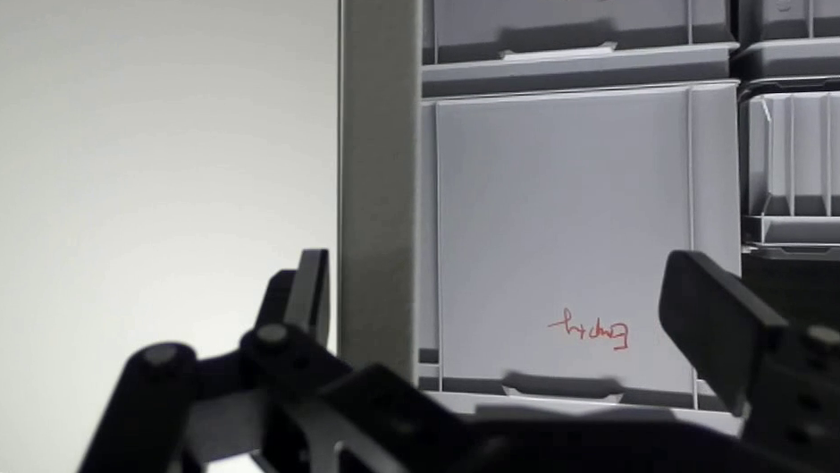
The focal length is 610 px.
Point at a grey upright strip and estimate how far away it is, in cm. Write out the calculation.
Position in the image: (378, 142)
Endpoints: (340, 126), (420, 127)
Size in pixels = √((420 - 340)² + (127 - 126)²) = 80 px
Physical size ≈ 1.8 cm
Depth = focal length · physical size / size in pixels = 610 · 1.8 / 80 = 13.7 cm
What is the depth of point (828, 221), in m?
0.671
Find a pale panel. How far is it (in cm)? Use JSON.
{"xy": [145, 142], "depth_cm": 85.6}
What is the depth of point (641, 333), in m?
0.718
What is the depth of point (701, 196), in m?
0.701
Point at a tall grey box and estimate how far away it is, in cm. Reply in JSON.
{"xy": [569, 215], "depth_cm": 74.0}
